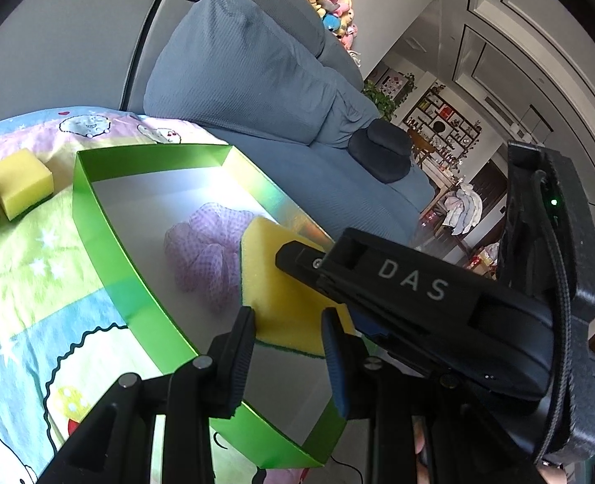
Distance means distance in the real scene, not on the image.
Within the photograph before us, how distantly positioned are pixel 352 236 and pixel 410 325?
1.31 inches

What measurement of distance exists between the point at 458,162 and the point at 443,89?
1.419 m

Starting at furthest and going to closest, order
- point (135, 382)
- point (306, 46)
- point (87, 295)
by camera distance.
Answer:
point (306, 46) > point (87, 295) > point (135, 382)

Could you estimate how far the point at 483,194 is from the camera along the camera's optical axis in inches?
141.39

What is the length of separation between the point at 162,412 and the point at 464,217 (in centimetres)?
359.5

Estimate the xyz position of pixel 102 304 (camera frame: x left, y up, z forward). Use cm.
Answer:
(15.2, -4.8, 15.3)

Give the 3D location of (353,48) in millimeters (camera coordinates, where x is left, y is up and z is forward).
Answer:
(-381, 1307, 1328)

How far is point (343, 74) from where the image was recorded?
3.675 ft

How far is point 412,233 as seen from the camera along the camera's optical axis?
3.190 feet

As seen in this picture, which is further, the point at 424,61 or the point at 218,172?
the point at 424,61

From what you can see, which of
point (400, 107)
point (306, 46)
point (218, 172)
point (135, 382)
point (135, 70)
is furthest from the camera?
point (400, 107)

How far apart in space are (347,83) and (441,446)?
4.259ft

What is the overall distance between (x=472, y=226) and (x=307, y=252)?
3677 mm

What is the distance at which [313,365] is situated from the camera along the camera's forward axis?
9.08 inches

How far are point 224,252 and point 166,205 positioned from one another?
0.368 ft

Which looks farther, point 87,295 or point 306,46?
point 306,46

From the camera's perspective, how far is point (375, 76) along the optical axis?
3.732 meters

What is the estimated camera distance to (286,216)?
298 mm

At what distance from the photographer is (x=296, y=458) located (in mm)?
99

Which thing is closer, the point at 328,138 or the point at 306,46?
the point at 306,46

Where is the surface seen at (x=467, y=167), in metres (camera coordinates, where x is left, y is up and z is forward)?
(-3.037, 1.361, 3.714)

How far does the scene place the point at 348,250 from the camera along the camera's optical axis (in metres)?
0.080

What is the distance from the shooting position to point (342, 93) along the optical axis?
3.166 ft
